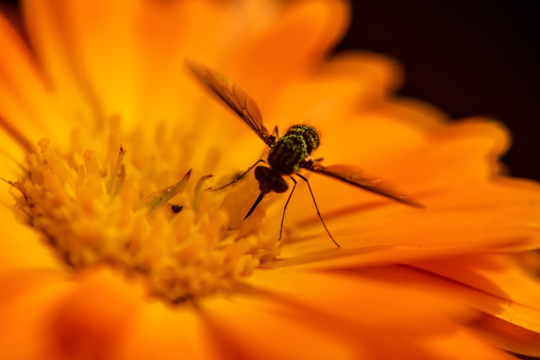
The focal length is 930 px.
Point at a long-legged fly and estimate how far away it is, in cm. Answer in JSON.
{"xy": [288, 150], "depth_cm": 3.8}
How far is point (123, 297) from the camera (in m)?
0.028
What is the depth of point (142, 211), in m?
0.036
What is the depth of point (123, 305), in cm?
2.8
